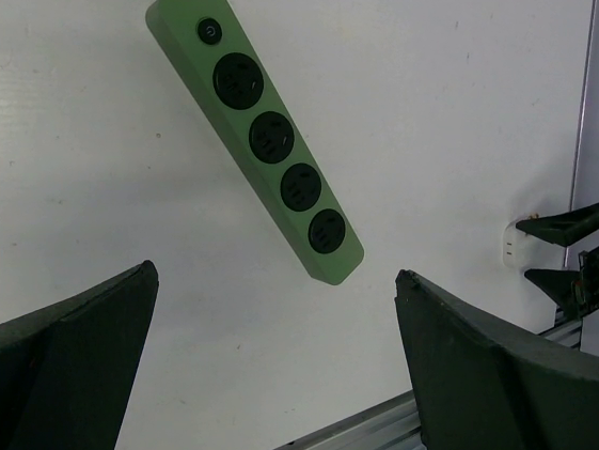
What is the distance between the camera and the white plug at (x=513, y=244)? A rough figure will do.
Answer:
55 centimetres, roughly.
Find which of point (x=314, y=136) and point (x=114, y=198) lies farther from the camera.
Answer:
The more distant is point (x=314, y=136).
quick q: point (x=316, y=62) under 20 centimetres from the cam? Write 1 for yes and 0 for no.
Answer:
0
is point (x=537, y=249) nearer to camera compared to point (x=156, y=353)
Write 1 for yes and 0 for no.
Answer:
0
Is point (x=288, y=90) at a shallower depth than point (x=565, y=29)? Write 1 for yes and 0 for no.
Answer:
1
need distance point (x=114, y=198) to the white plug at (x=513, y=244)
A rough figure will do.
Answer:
It's about 48 centimetres.
